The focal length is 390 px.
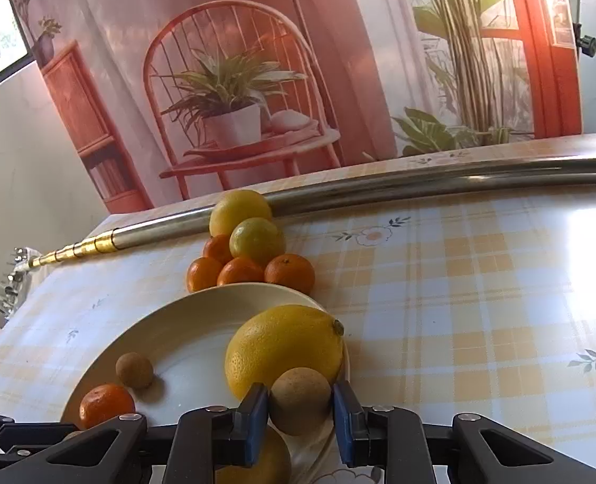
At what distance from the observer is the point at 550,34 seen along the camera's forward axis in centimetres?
52.4

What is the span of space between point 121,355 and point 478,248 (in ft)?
0.918

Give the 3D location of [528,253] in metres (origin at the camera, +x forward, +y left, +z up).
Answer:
(0.253, -0.166, -0.004)

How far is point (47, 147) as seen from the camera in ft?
3.726

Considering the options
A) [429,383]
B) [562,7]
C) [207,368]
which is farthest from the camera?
[562,7]

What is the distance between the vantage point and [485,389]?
0.579 ft

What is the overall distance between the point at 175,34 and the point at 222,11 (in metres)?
0.120

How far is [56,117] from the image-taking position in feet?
3.637

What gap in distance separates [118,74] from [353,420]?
0.970m

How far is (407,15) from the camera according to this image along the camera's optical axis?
608 millimetres

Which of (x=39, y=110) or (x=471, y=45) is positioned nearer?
(x=471, y=45)

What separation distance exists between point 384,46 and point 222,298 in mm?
591

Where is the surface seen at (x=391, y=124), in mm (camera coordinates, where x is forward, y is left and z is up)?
(745, -182, 236)

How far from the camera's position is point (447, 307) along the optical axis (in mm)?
236

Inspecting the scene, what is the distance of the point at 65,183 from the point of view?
1206mm

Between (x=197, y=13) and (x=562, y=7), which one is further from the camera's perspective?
(x=197, y=13)

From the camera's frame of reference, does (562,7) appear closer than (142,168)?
Yes

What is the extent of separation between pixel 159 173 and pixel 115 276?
586 mm

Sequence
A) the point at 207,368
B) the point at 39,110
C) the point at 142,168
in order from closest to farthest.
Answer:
1. the point at 207,368
2. the point at 142,168
3. the point at 39,110

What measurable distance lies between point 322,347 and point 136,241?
384 mm

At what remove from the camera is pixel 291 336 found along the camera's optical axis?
0.179 metres

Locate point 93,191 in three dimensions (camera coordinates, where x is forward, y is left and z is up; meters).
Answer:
(1.256, 0.713, 0.197)

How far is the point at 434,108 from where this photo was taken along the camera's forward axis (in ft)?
2.270
